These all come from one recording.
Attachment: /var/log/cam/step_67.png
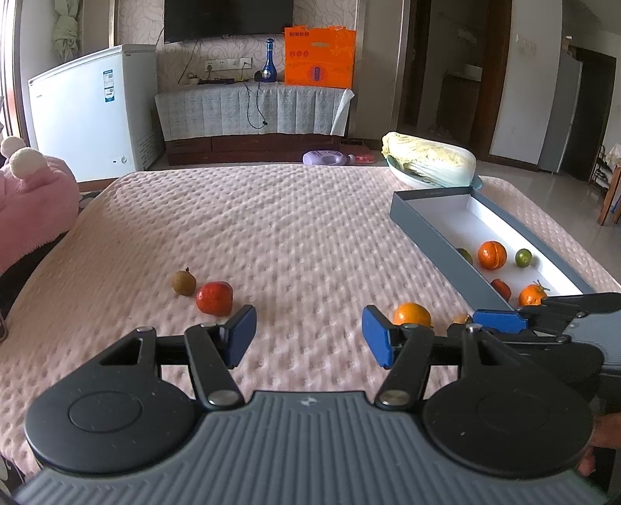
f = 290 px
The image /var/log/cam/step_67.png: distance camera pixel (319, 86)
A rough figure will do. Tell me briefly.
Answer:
About 1.6m.
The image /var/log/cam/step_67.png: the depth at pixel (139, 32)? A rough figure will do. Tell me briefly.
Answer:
1.4m.
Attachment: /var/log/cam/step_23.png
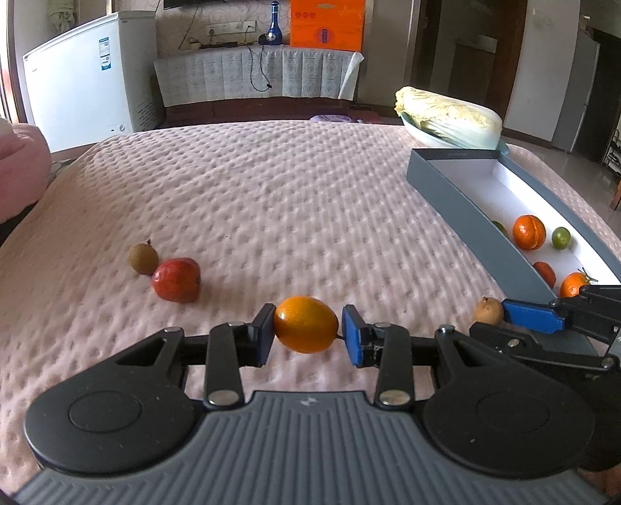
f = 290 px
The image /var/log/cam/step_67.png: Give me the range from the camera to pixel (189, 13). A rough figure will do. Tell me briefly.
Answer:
It's 1.4m away.
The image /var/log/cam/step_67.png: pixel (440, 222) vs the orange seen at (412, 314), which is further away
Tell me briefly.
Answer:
Pixel (440, 222).
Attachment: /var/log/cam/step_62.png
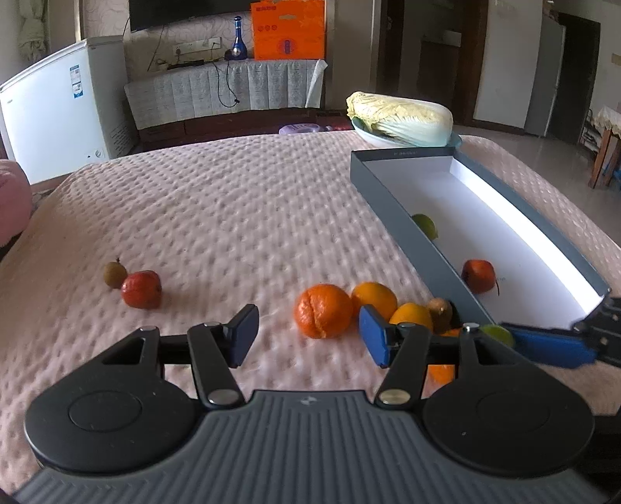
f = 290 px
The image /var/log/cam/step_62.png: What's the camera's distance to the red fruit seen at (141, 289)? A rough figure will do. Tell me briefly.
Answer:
Its depth is about 0.2m.
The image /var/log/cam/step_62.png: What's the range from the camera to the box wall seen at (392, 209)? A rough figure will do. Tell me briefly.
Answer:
I'd say 0.3m.
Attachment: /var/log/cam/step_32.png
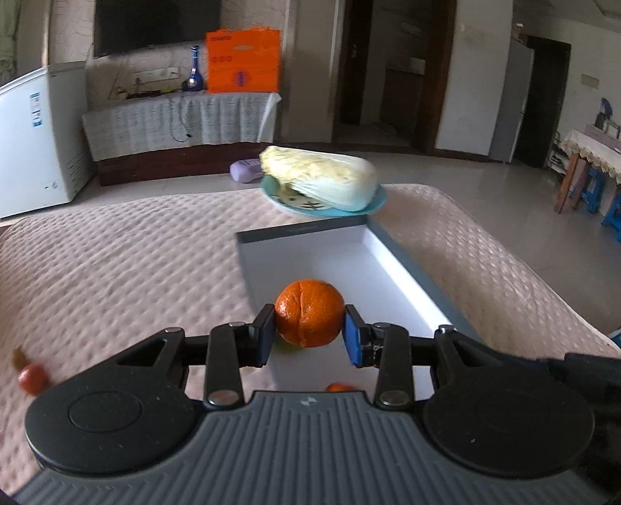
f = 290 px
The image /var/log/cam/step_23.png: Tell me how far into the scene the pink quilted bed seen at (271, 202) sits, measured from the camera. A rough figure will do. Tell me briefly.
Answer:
Roughly 0.3m from the viewpoint.
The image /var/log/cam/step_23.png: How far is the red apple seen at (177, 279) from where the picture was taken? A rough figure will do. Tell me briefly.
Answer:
Somewhere near 0.2m.
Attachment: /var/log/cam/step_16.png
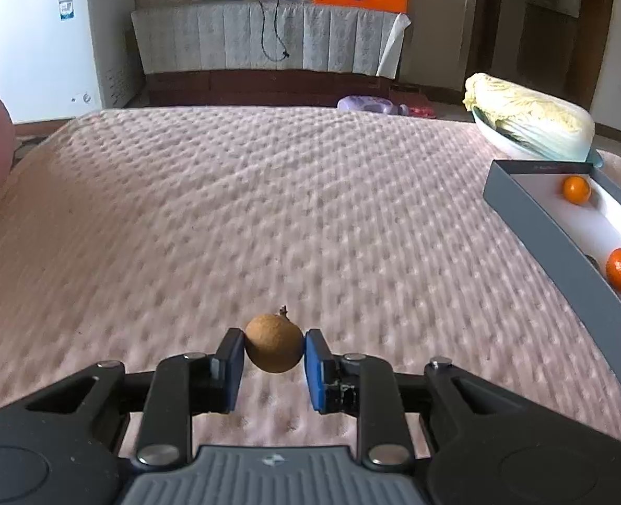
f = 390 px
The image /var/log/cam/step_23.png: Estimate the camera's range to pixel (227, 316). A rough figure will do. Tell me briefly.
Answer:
Its depth is about 0.2m.
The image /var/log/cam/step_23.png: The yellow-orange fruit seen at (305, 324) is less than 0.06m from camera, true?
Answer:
no
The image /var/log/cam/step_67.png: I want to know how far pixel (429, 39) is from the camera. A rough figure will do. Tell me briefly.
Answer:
Somewhere near 2.5m.
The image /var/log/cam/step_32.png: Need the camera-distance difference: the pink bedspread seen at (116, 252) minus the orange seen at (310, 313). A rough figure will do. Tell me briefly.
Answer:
About 0.2m further away.
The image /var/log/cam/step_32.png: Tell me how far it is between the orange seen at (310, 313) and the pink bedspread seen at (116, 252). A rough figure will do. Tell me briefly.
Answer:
Roughly 0.3m.
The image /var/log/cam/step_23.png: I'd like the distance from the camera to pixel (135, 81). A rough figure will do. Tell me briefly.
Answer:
Its depth is about 1.3m.
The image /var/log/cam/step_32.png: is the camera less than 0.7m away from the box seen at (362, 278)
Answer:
yes
